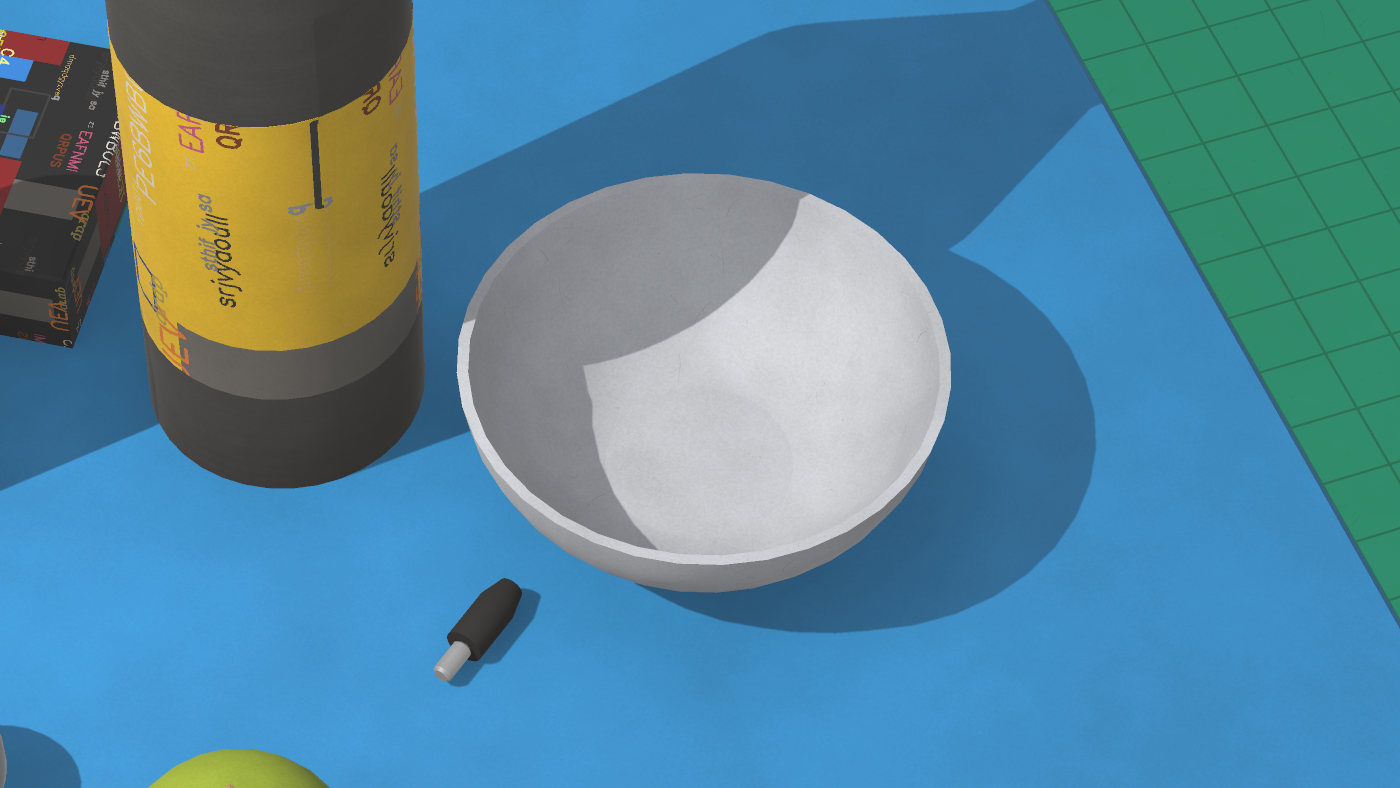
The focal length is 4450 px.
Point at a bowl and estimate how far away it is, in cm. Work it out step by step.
Position in the image: (703, 380)
Edges: (474, 439), (942, 322)
Size in pixels = √((942 - 474)² + (439 - 322)²) = 482 px
Real size ≈ 13.0 cm
Distance from the camera = focal length · real size / size in pixels = 4450 · 13.0 / 482 = 120.0 cm
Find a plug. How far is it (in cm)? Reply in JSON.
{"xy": [479, 627], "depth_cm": 117.0}
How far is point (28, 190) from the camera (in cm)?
122.9
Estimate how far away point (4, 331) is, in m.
1.234
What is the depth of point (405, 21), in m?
1.100
